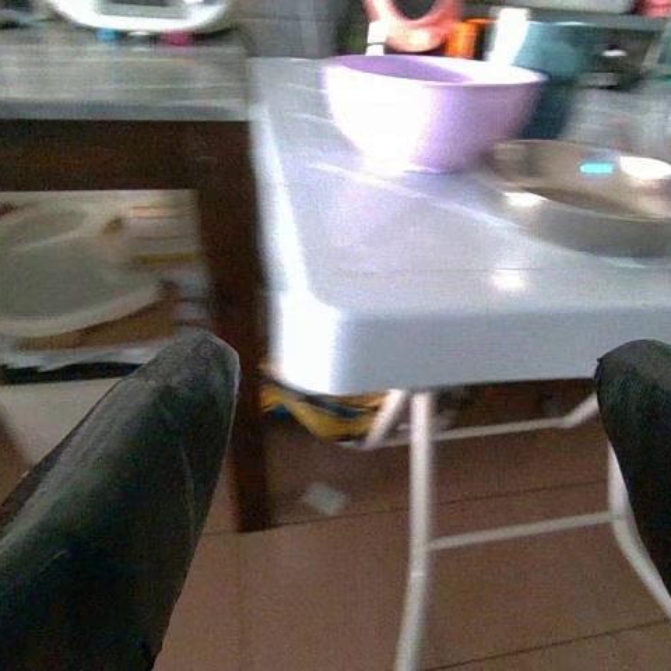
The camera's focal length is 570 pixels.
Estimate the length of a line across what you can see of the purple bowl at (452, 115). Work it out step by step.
Physical size ≈ 13.5 cm
Opposite edges: (329, 107), (526, 120)
Apparent size = √((526 - 329)² + (120 - 107)²) = 197 px
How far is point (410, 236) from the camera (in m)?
0.286
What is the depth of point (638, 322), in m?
0.249
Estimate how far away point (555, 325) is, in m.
0.240
